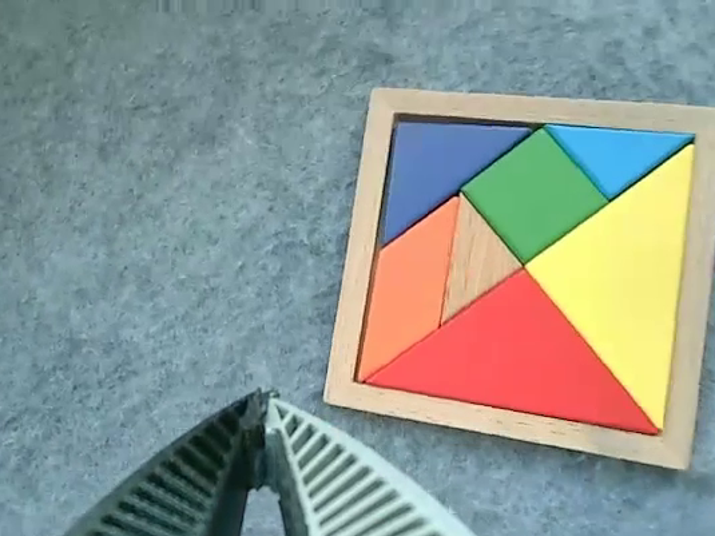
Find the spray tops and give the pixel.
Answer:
Not in view.
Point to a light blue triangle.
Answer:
(620, 150)
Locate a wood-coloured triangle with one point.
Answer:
(476, 261)
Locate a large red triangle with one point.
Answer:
(513, 353)
